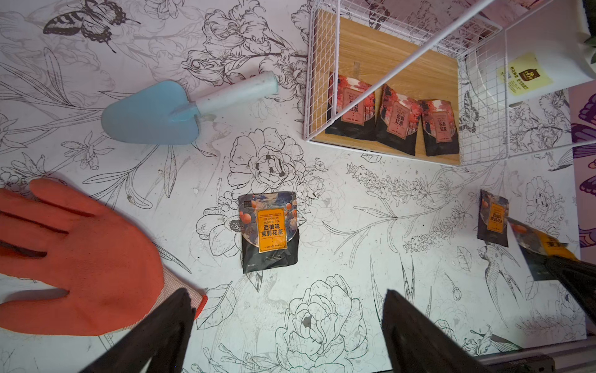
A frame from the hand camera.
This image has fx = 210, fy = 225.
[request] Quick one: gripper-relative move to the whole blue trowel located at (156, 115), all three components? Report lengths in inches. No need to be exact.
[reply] left: 6 inches / up: 2 inches / forward: 7 inches
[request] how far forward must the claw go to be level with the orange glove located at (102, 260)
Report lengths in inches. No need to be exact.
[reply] 4 inches
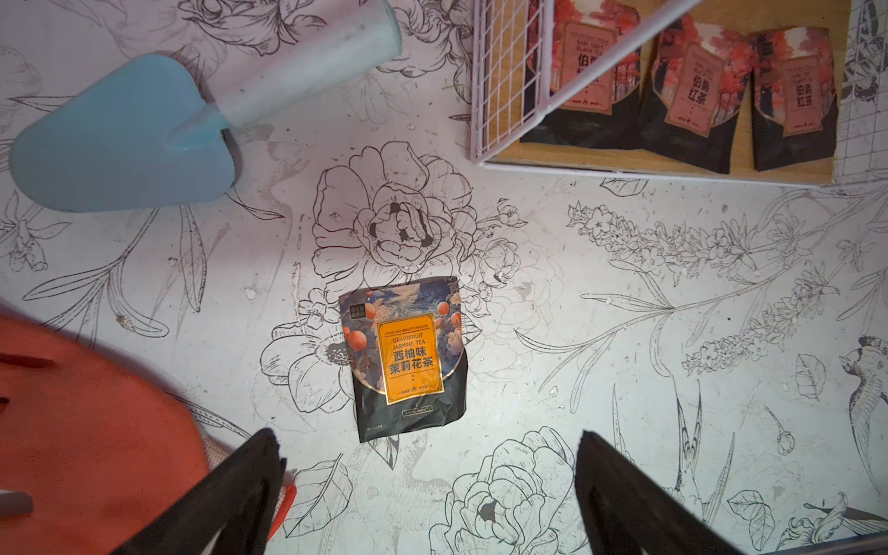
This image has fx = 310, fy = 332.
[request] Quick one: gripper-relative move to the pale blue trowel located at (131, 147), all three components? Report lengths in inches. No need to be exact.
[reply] left: 6 inches / up: 3 inches / forward: 4 inches
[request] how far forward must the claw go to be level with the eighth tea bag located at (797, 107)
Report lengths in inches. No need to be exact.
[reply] 7 inches
